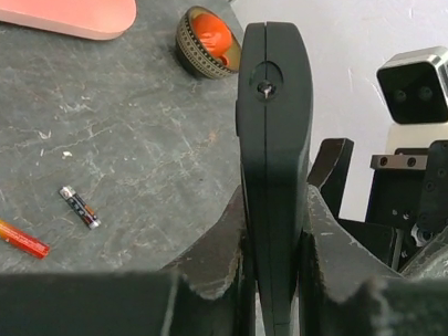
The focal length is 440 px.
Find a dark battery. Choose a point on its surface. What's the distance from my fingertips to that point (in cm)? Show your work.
Where the fingertips would meet: pixel (279, 198), depth ~ 14.9 cm
Dark battery: pixel (76, 203), depth ~ 36.0 cm
Forward = object depth - fingertip depth = 36.0 - 14.9 = 21.1 cm
Right of the fingertips ~ -17.3 cm
Down from the fingertips ~ 3.3 cm
Total distance = sqrt(forward**2 + right**2 + down**2) = sqrt(21.1**2 + (-17.3)**2 + 3.3**2) = 27.5 cm
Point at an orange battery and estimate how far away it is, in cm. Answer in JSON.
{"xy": [6, 231], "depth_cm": 30.2}
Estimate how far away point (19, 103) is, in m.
0.374
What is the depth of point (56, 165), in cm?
37.4
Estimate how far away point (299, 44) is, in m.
0.083
